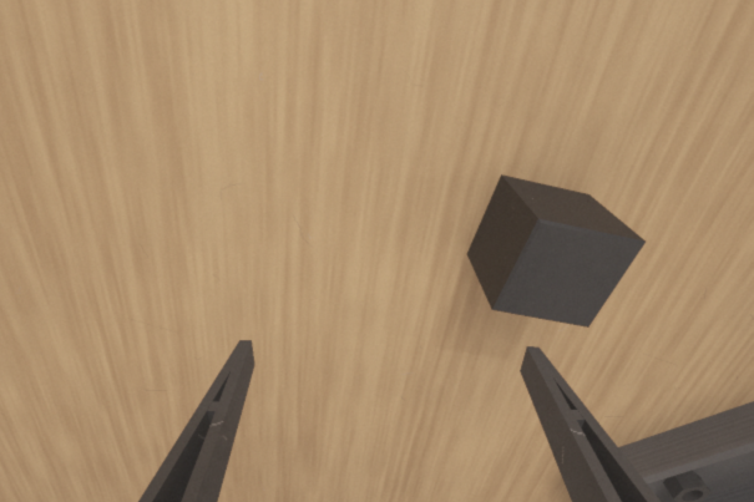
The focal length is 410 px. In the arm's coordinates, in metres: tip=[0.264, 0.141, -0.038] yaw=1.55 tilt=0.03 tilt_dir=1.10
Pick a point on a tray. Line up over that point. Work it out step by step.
Tray: pixel (702, 451)
Going straight down, the gripper lands at: (378, 267)
Offset right in the image ≈ 0.155 m
Offset up in the image ≈ -0.093 m
Image right, in the arm's axes = (cos(yaw), sin(yaw)) = (cos(1.55), sin(1.55)) = (0.021, 1.000)
Image up, in the arm's axes = (-sin(yaw), cos(yaw)) = (-1.000, 0.021)
Move = offset right × image right + offset up × image up = 0.155 × (0.021, 1.000) + (-0.093) × (-1.000, 0.021) = (0.096, 0.153) m
Target = tip + move = (0.264, 0.141) + (0.096, 0.153) = (0.360, 0.294) m
Distance to move = √(0.096² + 0.153²) = 0.181 m
Lined up already (within 0.02 m)? 0.181 ≥ 0.02, so no
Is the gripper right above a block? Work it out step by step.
Block: pixel (550, 252)
Going straight down, the gripper lands at: (378, 267)
Offset right in the image ≈ 0.044 m
Offset up in the image ≈ 0.029 m
Image right, in the arm's axes = (cos(yaw), sin(yaw)) = (cos(1.55), sin(1.55)) = (0.021, 1.000)
Image up, in the arm's axes = (-sin(yaw), cos(yaw)) = (-1.000, 0.021)
Move = offset right × image right + offset up × image up = 0.044 × (0.021, 1.000) + 0.029 × (-1.000, 0.021) = (-0.028, 0.045) m
Target = tip + move = (0.264, 0.141) + (-0.028, 0.045) = (0.236, 0.186) m
Distance to move = √((-0.028)² + 0.045²) = 0.053 m
Lined up (within 0.02 m)? 0.053 ≥ 0.02, so no
